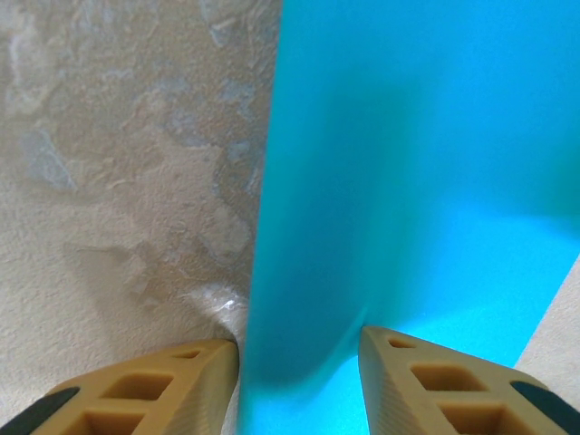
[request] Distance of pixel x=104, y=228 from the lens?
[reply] 6.8cm or so.
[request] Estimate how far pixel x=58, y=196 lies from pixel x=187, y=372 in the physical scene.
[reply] Close to 4.1cm.
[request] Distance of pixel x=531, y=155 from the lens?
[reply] About 7.6cm.
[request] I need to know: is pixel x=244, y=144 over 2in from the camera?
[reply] yes
